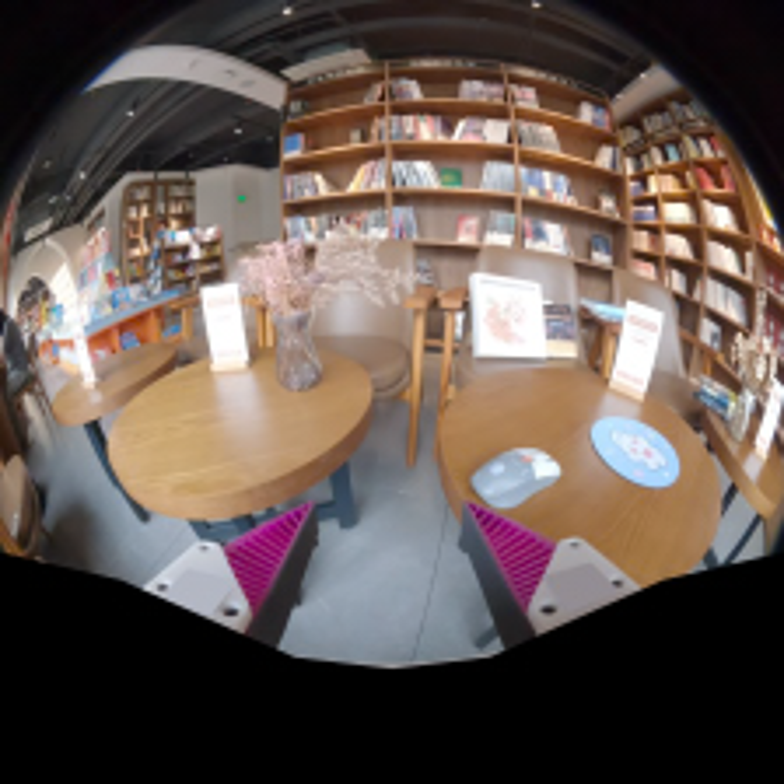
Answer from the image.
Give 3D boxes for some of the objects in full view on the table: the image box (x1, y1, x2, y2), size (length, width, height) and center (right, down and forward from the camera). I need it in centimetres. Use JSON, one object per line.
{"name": "computer mouse", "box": [472, 448, 560, 508], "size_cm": [11.4, 5.2, 3.9], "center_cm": [15.3, 10.5, 34.0]}

